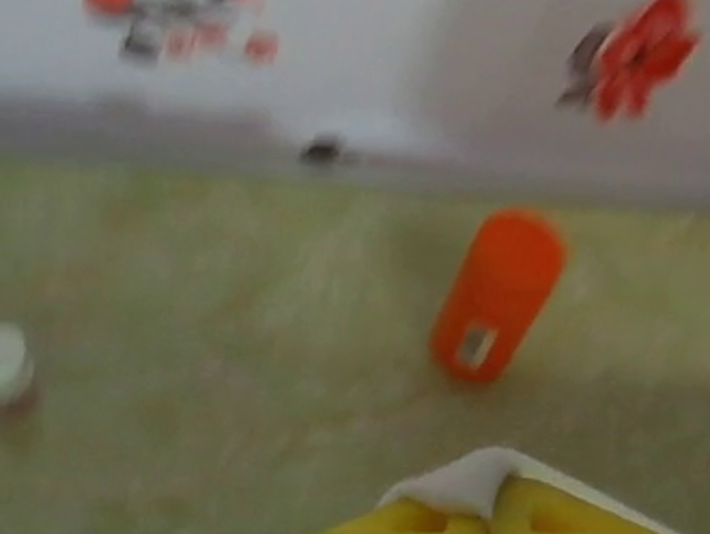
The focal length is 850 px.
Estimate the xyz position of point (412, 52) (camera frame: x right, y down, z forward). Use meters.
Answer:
(0.038, -0.142, 0.553)

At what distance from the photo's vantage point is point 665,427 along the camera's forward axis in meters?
0.522

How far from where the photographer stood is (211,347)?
508mm

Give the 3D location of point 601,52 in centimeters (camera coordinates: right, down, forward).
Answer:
(16.9, -14.7, 55.5)

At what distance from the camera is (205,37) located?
1.775 feet

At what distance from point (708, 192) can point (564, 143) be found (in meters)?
0.139

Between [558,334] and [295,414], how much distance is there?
18.1 centimetres

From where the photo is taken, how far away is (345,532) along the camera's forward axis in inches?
3.14

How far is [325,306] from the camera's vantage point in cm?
53.6

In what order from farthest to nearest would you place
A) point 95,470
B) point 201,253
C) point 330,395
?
point 201,253 > point 330,395 > point 95,470

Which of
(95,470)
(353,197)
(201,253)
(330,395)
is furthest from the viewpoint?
(353,197)

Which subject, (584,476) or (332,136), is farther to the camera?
(332,136)

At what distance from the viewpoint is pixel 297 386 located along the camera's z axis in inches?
19.78

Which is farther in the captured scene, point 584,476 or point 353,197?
point 353,197

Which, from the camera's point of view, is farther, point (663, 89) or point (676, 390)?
point (663, 89)

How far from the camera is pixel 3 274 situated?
0.516 meters

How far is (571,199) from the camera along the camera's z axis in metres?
0.626

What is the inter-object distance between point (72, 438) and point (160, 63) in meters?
0.237

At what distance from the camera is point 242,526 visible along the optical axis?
45.2 cm

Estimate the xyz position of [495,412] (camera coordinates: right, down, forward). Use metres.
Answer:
(0.086, 0.087, 0.511)

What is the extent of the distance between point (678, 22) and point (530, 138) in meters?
0.138

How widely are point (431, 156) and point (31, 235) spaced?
27.4cm

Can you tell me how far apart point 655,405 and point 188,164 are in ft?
1.147
